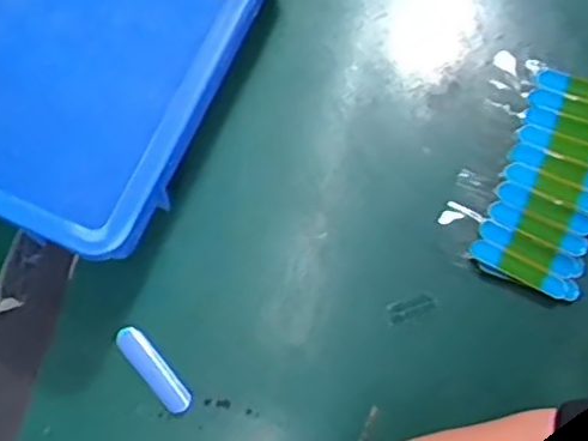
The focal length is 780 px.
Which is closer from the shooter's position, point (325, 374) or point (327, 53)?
point (325, 374)

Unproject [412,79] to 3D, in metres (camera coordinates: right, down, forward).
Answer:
(0.082, -0.098, 0.540)

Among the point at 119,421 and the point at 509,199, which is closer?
the point at 119,421

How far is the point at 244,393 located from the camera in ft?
1.532

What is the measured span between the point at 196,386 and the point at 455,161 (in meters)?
0.225

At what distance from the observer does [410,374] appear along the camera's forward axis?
0.475m

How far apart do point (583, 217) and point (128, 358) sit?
0.303 metres

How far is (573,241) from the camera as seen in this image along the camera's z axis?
0.501m

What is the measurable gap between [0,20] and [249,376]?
311 millimetres

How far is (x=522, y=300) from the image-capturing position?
1.603 feet

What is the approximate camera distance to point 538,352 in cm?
48.3

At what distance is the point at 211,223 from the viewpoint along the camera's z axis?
49.4 centimetres

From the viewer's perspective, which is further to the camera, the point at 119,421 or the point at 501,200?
the point at 501,200

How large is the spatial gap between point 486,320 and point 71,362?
0.257m

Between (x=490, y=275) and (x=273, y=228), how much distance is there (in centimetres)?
14.0

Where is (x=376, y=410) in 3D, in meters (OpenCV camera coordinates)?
(0.049, 0.113, 0.465)

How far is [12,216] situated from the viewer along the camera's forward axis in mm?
421

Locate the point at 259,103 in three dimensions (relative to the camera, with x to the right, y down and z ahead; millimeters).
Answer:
(-23, -78, 519)

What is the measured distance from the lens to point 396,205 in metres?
0.509

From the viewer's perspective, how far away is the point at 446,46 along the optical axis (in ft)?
1.822

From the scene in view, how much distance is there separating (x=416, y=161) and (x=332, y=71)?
0.085m
